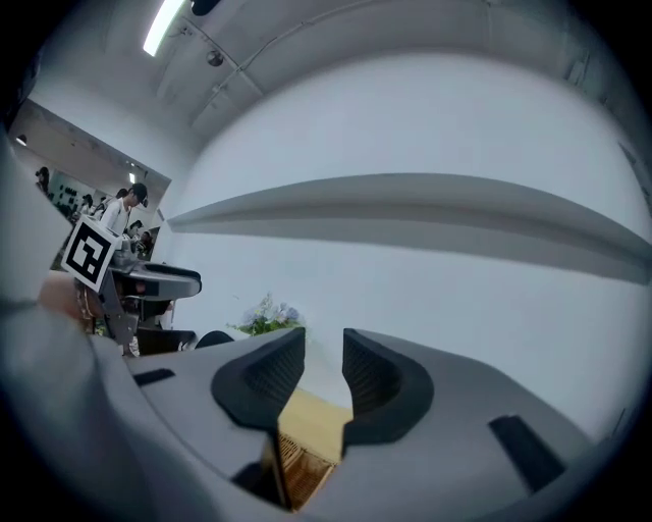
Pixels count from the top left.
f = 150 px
Seen from the camera, of point (x=444, y=200) and point (x=308, y=140) the further one is point (x=308, y=140).
Comparing point (x=221, y=142) and point (x=370, y=277), the smaller distance from the camera belongs to point (x=370, y=277).
Of point (x=193, y=220) and point (x=418, y=139), the camera is farther from point (x=193, y=220).
The scene depth at point (x=195, y=268) is 106.0 centimeters.
